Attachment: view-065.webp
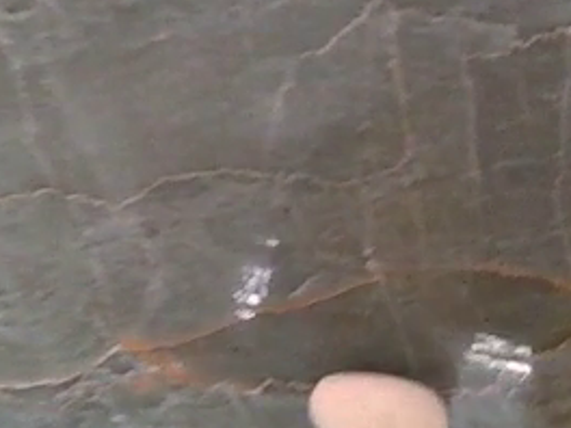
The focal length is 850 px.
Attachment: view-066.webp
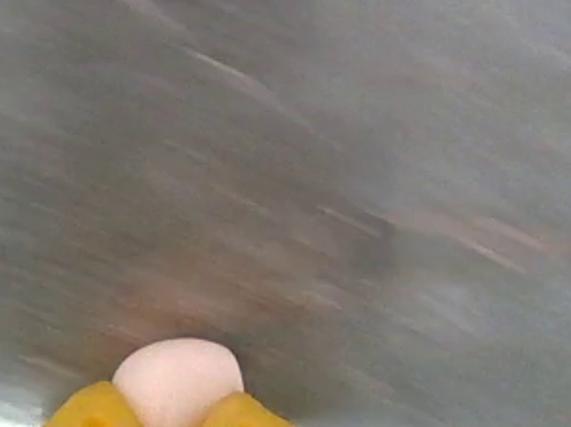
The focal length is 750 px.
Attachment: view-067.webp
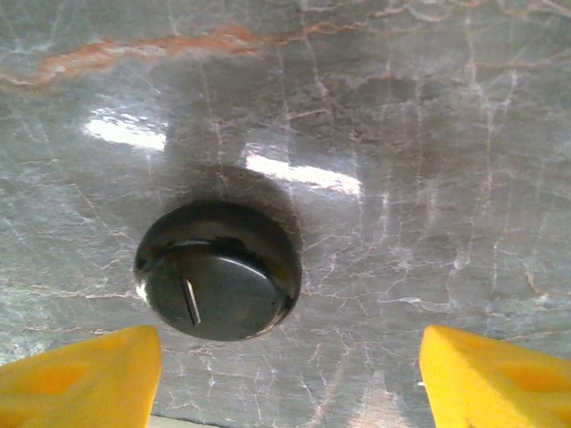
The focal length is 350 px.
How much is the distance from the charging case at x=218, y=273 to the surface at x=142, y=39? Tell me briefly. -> Approximately 2.3 inches.
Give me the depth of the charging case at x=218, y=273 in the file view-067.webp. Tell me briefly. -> Estimated at 3.7 inches.
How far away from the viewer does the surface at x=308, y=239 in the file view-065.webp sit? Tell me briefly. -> Roughly 4.0 inches from the viewpoint.
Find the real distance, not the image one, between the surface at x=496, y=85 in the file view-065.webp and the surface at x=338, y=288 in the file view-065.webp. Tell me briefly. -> Just about 1.2 inches.
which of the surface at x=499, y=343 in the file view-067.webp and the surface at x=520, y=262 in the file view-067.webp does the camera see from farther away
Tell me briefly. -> The farther one is the surface at x=520, y=262 in the file view-067.webp.
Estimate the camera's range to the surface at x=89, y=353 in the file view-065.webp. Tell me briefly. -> 4.7 inches, roughly.
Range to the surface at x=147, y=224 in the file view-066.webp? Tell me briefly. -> It's about 3.6 inches away.
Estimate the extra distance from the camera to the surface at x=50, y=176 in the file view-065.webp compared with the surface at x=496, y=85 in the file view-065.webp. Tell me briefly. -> It's 0.9 inches deeper.
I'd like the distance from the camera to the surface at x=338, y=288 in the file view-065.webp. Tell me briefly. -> 4.1 inches or so.
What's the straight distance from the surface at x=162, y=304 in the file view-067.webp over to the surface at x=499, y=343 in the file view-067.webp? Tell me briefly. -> It's about 3.4 inches.
